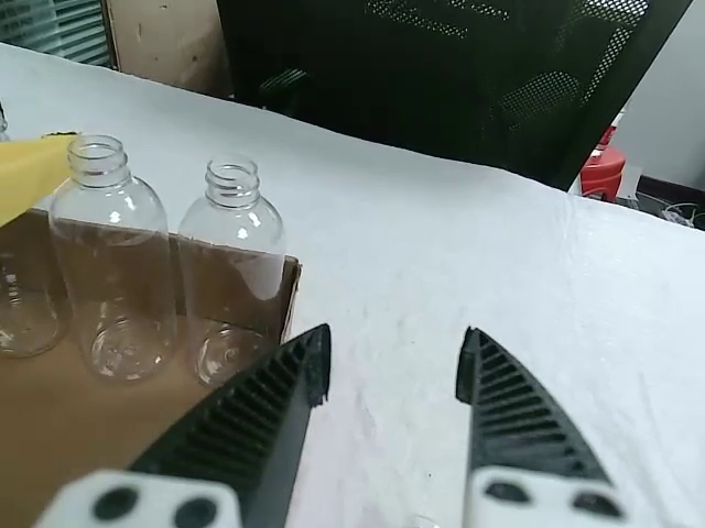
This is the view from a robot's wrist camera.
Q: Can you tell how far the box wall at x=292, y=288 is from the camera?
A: The camera is 8.9 inches from the box wall at x=292, y=288.
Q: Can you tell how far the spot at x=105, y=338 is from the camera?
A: The camera is 9.1 inches from the spot at x=105, y=338.
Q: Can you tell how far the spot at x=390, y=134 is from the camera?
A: The camera is 23.3 inches from the spot at x=390, y=134.
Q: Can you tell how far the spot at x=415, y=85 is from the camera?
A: The camera is 21.1 inches from the spot at x=415, y=85.
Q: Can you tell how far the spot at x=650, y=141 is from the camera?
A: The camera is 71.4 inches from the spot at x=650, y=141.
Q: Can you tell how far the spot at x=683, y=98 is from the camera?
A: The camera is 67.3 inches from the spot at x=683, y=98.
